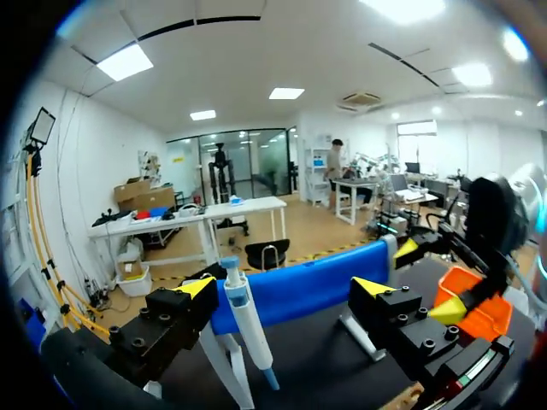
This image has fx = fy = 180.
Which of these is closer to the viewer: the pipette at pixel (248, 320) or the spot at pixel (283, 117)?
The pipette at pixel (248, 320)
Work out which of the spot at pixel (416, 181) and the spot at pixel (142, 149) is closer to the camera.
The spot at pixel (142, 149)
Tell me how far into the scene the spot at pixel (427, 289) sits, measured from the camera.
0.41 m
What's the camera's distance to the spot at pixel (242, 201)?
1.92 m
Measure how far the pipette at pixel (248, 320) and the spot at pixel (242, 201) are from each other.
1.83 m
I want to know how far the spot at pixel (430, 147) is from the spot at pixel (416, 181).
1.26 m
